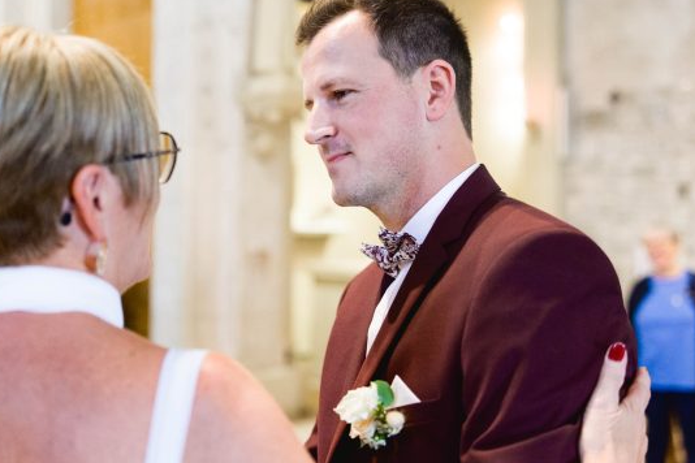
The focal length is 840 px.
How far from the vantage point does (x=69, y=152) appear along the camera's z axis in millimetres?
1041

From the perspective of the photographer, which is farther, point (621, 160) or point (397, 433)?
point (621, 160)

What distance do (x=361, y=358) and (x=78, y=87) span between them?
979 mm

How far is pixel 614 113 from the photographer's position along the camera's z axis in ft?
26.0

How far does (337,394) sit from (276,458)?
87 centimetres

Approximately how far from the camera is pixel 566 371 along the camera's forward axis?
1389 millimetres

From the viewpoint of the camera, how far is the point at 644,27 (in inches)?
306

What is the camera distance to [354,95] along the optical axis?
5.91 feet

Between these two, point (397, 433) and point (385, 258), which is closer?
point (397, 433)

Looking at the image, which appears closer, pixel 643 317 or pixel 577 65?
pixel 643 317

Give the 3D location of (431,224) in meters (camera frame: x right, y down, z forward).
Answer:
(0.17, -0.02, 1.76)

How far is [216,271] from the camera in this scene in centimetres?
666

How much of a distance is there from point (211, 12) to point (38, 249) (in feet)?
19.2

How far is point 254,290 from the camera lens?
6933mm

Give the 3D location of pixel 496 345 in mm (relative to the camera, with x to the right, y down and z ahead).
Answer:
(245, 188, 1402)

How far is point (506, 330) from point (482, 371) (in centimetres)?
8

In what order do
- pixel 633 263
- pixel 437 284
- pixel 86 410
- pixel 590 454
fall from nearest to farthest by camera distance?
pixel 86 410 → pixel 590 454 → pixel 437 284 → pixel 633 263

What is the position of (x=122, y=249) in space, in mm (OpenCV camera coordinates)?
(-301, 24, 1116)

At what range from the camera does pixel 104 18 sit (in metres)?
7.02

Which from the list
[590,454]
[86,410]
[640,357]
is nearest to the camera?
[86,410]

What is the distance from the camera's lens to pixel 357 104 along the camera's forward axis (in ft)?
5.91

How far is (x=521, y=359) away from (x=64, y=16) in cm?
662

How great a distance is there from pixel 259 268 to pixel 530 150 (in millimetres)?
3062
